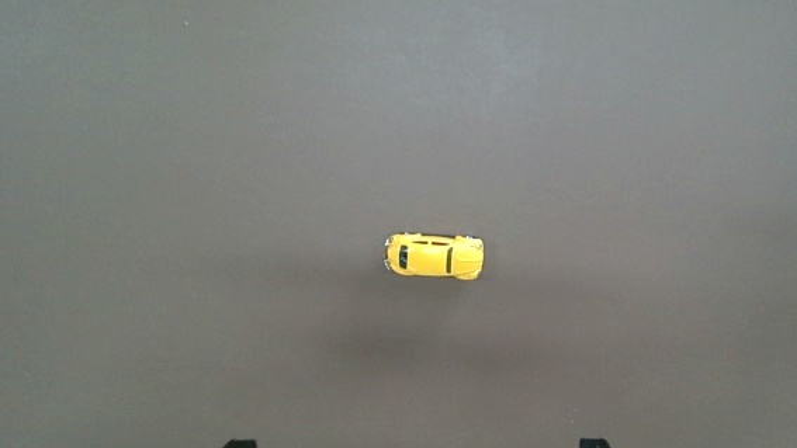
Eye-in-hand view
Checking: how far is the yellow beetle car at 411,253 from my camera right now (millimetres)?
It's about 588 millimetres away.

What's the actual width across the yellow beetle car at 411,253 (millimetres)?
It measures about 45 millimetres.

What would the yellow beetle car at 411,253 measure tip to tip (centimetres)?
Roughly 11 centimetres at its longest.

